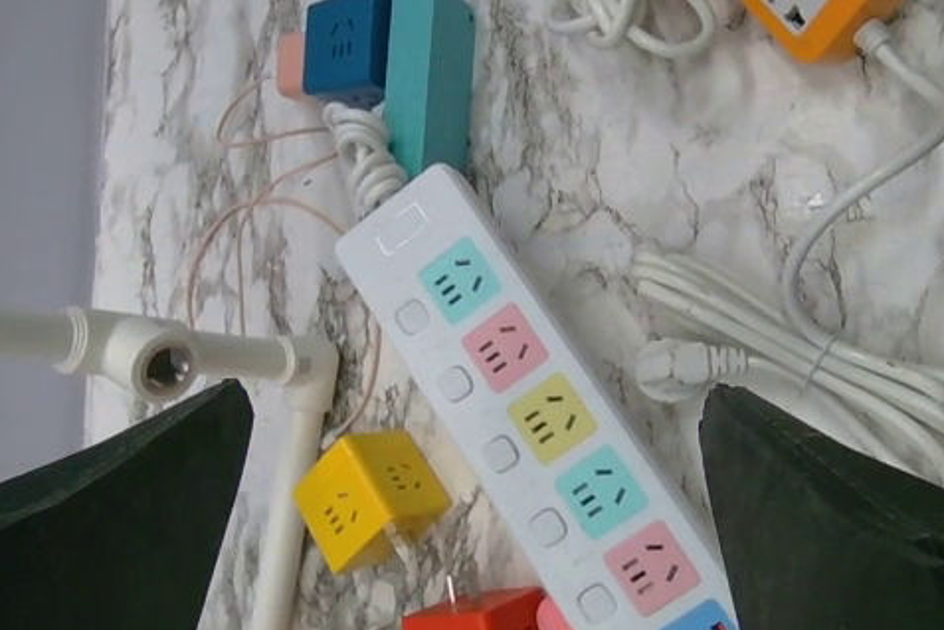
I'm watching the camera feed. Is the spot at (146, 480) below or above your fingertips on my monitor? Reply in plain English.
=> In the picture, the spot at (146, 480) is below the fingertips.
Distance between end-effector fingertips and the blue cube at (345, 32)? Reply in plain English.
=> The blue cube at (345, 32) sits 38.3 cm from the gripper's fingertips.
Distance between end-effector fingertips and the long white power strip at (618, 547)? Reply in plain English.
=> The long white power strip at (618, 547) sits 24.2 cm from the gripper's fingertips.
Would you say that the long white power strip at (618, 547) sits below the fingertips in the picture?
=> Yes.
